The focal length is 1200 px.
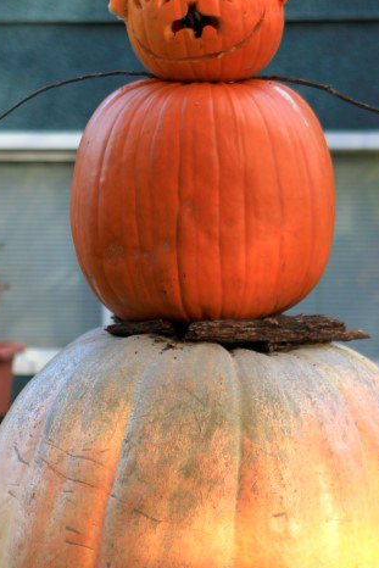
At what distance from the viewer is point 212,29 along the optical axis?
11.0 ft

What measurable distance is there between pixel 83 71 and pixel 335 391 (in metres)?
5.75

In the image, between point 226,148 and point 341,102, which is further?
point 341,102

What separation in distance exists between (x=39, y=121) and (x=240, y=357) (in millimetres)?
5600

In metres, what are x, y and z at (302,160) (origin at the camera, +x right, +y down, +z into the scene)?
(0.32, -0.35, 3.41)

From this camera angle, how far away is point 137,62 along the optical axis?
28.0 ft

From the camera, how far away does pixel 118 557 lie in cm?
299

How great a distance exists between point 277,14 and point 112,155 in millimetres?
652

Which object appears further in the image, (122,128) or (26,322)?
(26,322)

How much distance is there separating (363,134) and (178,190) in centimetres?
528

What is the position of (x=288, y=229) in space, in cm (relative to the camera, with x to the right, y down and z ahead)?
(28, -15, 336)

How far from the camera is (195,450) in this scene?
3017 millimetres

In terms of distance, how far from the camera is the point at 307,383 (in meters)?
3.19

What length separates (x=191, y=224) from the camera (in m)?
3.29

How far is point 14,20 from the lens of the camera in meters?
8.55

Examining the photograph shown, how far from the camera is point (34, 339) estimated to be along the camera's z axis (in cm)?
869

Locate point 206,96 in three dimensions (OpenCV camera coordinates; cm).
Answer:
(5, -52, 336)

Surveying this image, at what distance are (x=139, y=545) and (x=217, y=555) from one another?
0.20 m

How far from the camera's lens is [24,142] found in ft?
28.0

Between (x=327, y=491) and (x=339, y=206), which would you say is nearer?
(x=327, y=491)

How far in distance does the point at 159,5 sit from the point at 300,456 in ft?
4.29
